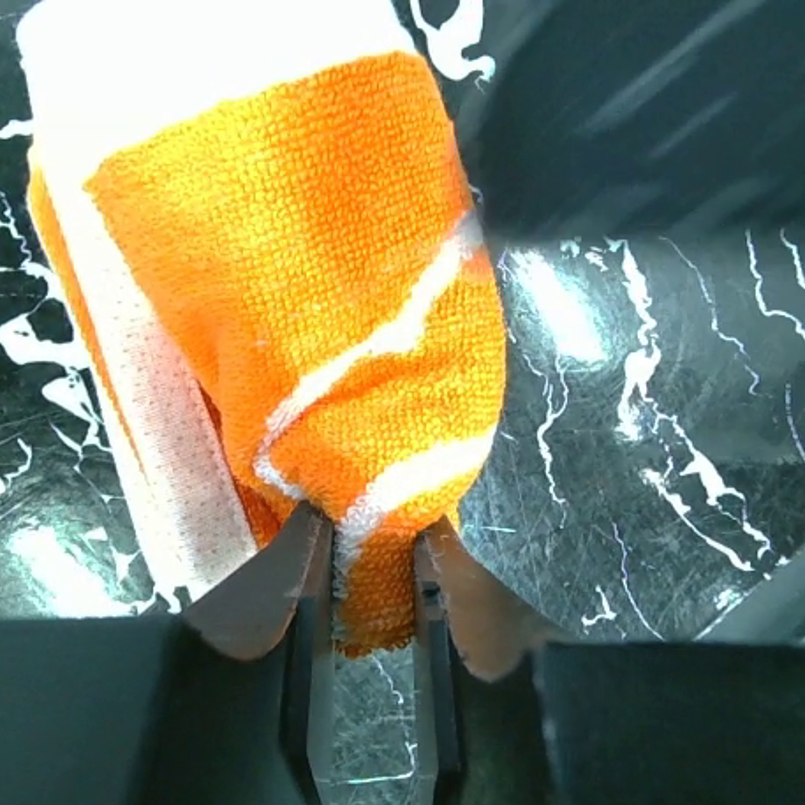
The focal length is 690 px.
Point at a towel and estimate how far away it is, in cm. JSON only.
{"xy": [249, 192], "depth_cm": 10.9}
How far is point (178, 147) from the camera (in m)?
0.109
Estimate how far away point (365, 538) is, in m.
0.119
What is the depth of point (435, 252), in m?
0.121
